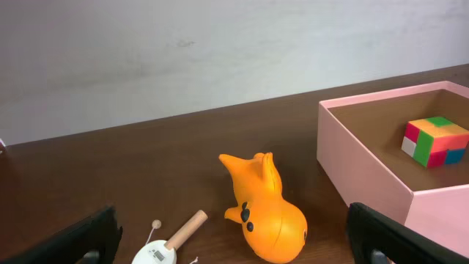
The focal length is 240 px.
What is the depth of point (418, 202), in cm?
17.9
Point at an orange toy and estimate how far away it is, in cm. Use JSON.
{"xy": [271, 218], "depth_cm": 22.3}
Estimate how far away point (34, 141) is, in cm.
61.9
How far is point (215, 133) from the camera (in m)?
0.508
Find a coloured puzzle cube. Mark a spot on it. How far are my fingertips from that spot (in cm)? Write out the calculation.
Where the fingertips would meet: pixel (233, 217), depth ≈ 9.5 cm
Coloured puzzle cube: pixel (435, 140), depth ≈ 30.6 cm
Ahead = object depth - fingertip depth = 30.6 - 9.5 = 21.1 cm
Right of the fingertips ≈ 26.1 cm
Down from the fingertips ≈ -2.4 cm
Straight-line distance = √(ahead² + right² + down²) = √(21.1² + 26.1² + (-2.4)²) = 33.6 cm
